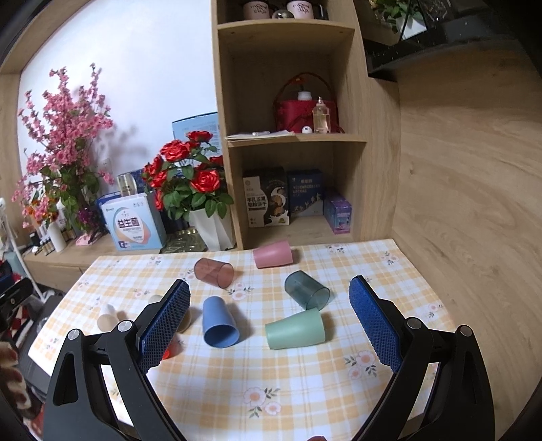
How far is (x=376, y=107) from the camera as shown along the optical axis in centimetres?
49.3

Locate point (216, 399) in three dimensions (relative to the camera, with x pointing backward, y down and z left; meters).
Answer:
(-0.264, 0.304, 0.088)

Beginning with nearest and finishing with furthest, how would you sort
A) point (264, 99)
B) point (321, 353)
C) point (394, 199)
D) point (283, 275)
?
point (321, 353) < point (283, 275) < point (394, 199) < point (264, 99)

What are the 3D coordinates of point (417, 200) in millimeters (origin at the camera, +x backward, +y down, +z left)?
(-502, -74, -442)

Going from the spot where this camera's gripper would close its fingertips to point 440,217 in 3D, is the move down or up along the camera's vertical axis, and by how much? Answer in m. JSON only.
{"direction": "up", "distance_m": 0.057}

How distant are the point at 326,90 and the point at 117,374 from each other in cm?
96.9

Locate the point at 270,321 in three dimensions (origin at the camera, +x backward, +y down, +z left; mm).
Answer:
(-432, 213, -6)

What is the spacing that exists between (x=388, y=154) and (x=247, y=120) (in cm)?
58.3

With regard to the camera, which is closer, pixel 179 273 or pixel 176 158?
pixel 176 158

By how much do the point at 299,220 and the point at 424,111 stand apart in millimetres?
675

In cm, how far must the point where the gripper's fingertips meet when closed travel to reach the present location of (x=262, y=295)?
40.7

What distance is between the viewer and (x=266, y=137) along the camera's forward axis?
1.650ft

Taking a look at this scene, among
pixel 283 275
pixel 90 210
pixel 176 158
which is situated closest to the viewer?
pixel 176 158

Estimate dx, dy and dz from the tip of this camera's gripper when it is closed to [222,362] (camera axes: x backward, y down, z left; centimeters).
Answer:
(-20.9, 23.0, 9.0)

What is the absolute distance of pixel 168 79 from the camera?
0.746 m

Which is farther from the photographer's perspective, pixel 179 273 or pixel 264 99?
pixel 264 99

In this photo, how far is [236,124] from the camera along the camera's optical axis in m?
0.699

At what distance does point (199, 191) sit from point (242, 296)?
30.6cm

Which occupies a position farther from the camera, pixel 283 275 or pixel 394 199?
pixel 394 199

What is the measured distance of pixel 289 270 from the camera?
0.590m

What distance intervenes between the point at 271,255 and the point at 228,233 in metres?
0.204

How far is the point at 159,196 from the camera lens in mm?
607

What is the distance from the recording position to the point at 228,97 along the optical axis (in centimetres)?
56.5

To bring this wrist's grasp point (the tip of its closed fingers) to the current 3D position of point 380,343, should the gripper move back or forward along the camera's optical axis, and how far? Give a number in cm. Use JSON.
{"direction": "back", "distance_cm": 5.9}

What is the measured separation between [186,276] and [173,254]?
0.160 metres

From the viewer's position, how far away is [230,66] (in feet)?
1.957

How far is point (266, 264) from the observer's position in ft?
1.952
